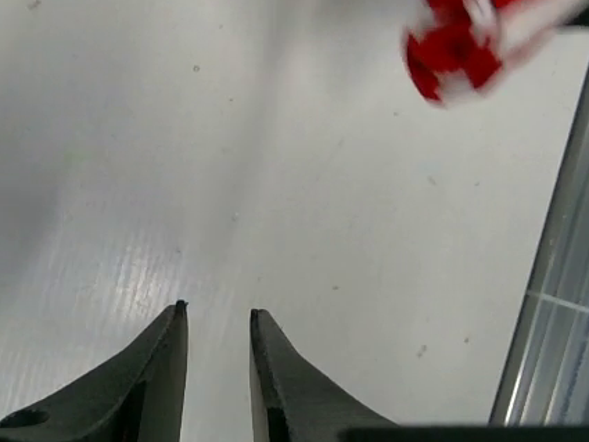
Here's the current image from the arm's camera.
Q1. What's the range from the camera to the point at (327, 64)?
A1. about 11.8 inches

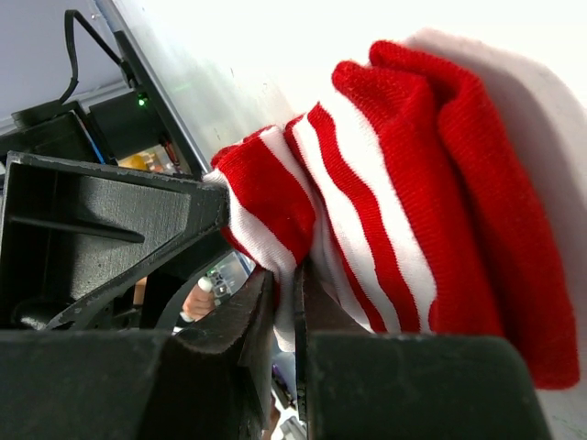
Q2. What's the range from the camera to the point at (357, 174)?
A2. about 3.7 inches

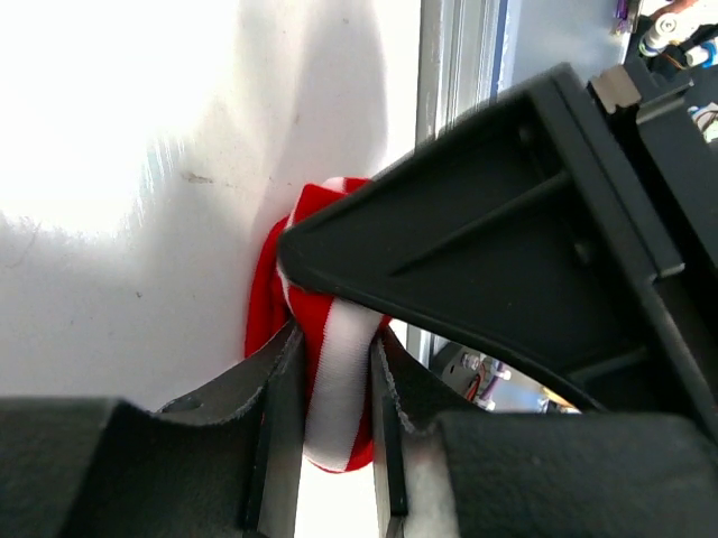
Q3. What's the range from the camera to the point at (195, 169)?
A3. about 4.5 inches

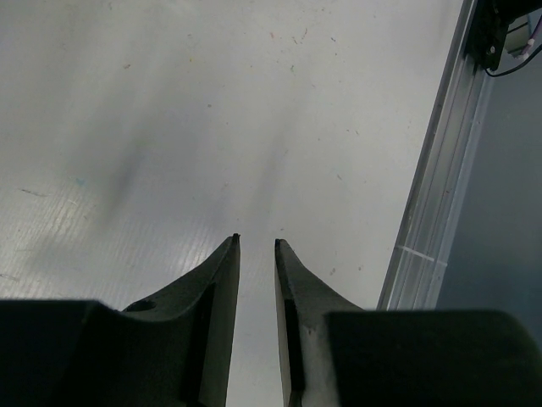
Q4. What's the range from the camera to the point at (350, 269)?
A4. about 15.5 inches

